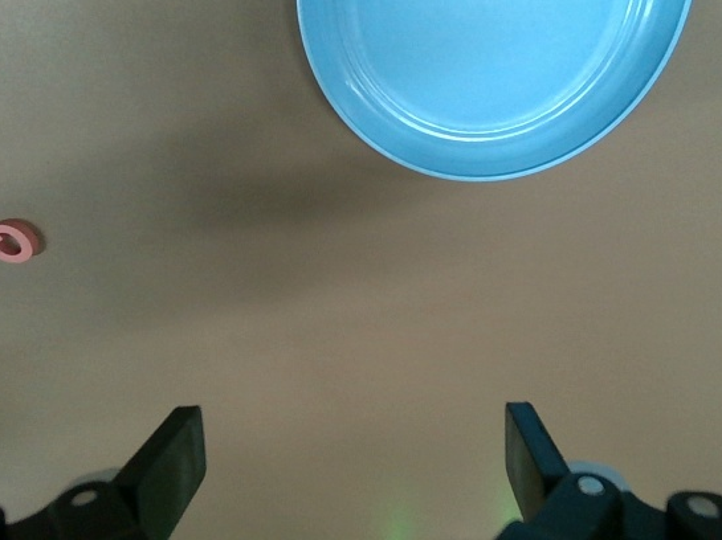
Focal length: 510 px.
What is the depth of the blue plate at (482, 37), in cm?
26.5
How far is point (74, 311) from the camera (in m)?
0.392
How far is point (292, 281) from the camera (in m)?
0.376
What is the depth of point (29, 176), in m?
0.332
